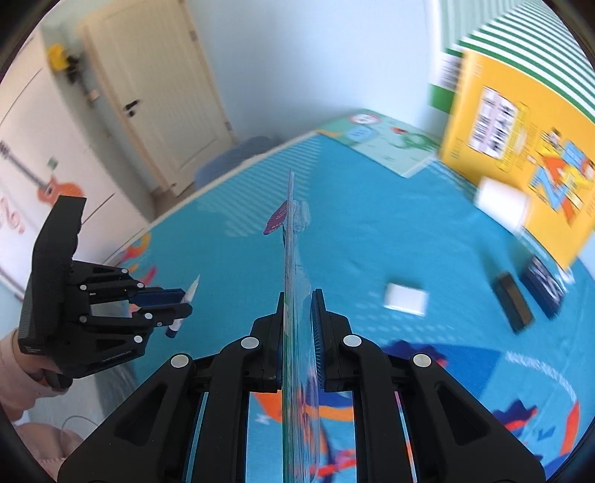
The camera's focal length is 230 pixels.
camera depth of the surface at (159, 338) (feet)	0.8
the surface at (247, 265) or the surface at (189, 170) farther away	surface at (189, 170)
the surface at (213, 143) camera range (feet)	6.2
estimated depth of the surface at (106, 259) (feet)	4.6
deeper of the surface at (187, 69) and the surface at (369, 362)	surface at (187, 69)
